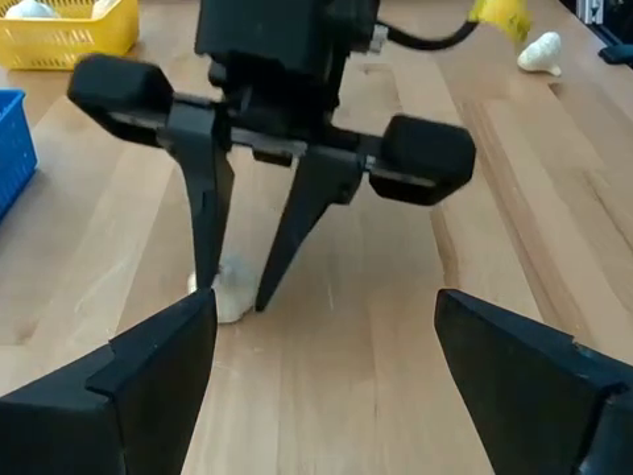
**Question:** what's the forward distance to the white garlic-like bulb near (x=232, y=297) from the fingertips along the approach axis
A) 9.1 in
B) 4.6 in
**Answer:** B)

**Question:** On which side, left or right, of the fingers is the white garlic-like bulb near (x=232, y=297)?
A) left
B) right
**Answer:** A)

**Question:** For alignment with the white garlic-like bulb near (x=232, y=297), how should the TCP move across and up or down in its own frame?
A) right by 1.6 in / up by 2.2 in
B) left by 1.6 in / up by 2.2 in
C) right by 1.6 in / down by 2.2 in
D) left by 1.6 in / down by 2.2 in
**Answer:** D)

